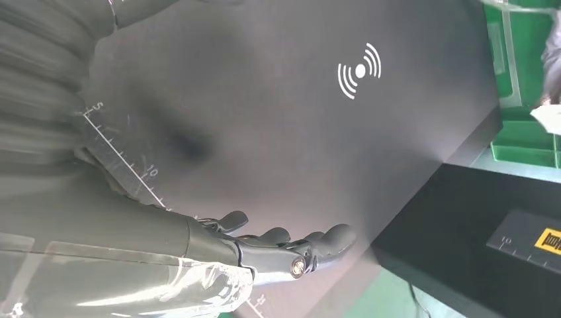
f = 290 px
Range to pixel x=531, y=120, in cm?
approx. 38.4 centimetres

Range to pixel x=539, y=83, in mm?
approx. 365 millimetres

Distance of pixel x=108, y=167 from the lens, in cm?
approx. 18.4 centimetres

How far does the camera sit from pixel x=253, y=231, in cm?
approx. 24.3 centimetres

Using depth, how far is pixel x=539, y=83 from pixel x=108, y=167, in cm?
approx. 49.4 centimetres

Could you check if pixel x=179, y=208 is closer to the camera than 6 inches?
no

